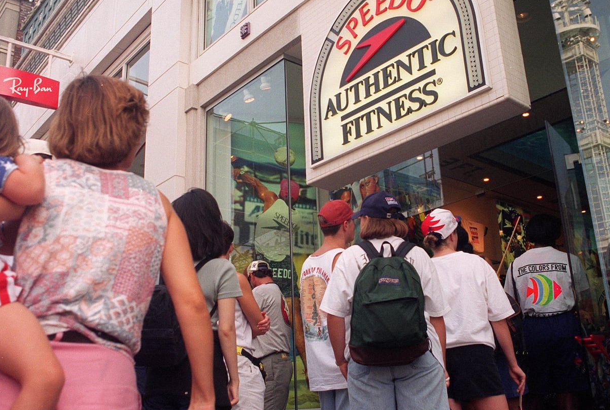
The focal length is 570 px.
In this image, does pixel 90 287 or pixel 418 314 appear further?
pixel 418 314

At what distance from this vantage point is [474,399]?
142 inches

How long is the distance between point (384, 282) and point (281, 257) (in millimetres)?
3998

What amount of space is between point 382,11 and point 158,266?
472 centimetres

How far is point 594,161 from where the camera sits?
402cm

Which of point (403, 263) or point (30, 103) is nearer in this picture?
point (403, 263)

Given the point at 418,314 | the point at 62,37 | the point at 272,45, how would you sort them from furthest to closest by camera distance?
the point at 62,37
the point at 272,45
the point at 418,314

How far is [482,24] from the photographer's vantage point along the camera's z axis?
483cm

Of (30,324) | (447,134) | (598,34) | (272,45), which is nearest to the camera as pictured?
(30,324)

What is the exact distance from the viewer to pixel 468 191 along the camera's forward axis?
810cm

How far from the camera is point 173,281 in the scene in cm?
174

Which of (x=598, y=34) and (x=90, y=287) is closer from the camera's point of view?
(x=90, y=287)

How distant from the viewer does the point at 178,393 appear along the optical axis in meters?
2.52

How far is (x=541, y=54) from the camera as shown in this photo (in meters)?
7.71

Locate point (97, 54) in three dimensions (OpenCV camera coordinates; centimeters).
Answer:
(-411, -299, 1136)

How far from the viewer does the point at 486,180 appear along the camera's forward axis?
27.2ft

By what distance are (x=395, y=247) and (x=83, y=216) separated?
2.06 meters

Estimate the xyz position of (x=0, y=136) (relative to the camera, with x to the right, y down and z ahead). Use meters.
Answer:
(-0.86, -0.19, 1.61)

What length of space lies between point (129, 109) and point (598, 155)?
3.40 metres

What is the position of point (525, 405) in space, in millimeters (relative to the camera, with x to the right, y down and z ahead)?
(1835, 1674, 4791)

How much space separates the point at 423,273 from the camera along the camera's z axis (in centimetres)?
318

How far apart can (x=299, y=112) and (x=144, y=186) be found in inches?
225

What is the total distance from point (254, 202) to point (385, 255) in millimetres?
4365
